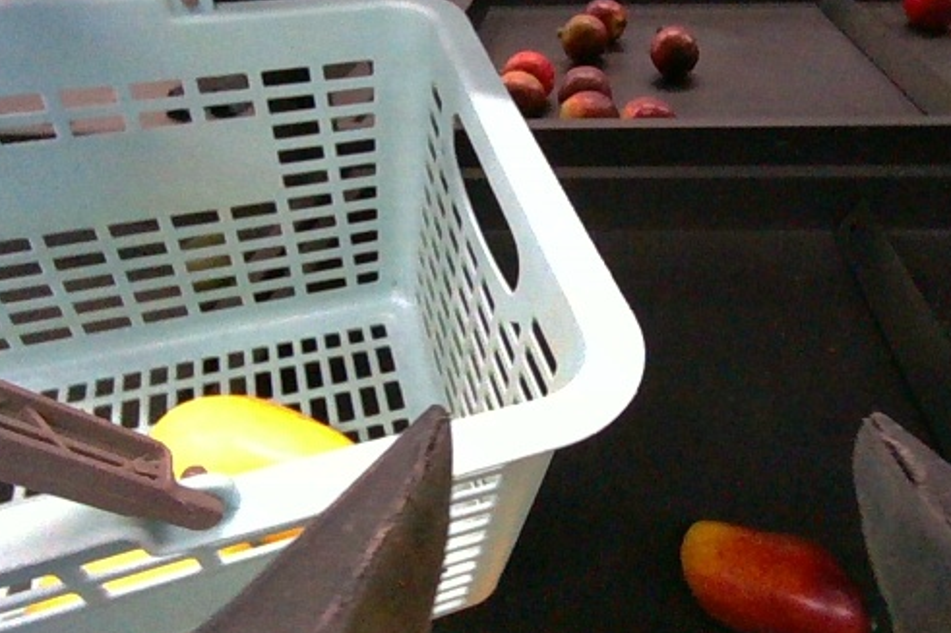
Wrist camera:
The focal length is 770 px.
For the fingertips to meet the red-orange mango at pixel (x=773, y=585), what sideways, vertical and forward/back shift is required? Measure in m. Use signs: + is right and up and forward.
[0.098, -0.315, 0.218]

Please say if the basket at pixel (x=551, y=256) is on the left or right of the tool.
left

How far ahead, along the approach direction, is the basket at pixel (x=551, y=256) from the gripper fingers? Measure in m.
0.150

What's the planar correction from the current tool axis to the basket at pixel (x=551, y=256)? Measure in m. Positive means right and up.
[-0.021, -0.058]

